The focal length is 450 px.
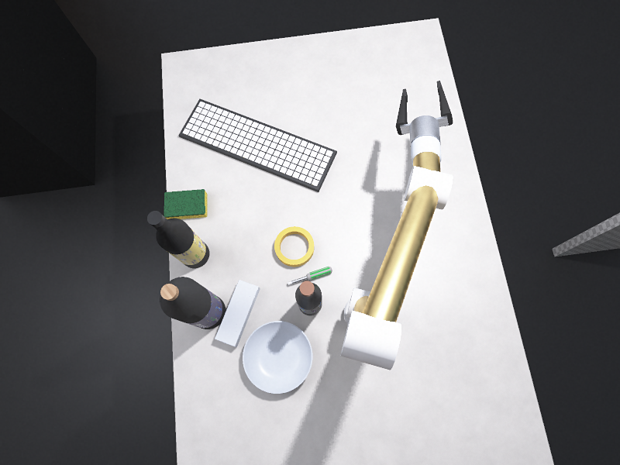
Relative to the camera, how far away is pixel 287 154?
125.8 centimetres

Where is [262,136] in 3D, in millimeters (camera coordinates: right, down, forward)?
(-134, -269, 1273)

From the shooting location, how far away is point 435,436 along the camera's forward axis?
1.052m

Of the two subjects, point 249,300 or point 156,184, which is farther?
point 156,184

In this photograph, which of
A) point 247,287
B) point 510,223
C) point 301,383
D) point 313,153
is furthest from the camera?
point 510,223

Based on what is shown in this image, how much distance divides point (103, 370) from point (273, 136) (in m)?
1.202

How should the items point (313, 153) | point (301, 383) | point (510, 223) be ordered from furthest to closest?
point (510, 223) > point (313, 153) > point (301, 383)

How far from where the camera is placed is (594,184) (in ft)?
6.423

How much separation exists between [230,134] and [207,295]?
512 mm

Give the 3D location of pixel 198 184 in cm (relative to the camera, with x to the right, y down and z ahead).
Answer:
(-30.8, -13.4, 125.5)

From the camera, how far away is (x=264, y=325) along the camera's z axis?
3.629ft

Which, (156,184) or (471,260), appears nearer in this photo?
(471,260)

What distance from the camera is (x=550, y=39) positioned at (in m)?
2.179

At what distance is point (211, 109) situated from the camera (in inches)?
51.31

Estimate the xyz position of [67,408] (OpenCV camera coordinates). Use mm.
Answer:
(-938, 683, 1757)

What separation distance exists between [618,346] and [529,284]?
0.393 m

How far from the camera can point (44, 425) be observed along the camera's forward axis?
174.2 cm

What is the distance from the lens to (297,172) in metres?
1.241

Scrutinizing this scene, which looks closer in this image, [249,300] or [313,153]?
[249,300]

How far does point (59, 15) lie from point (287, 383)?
181.0cm

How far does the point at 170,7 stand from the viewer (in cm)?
230.3

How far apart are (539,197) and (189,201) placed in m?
1.505

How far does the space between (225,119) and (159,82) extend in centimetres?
108.2
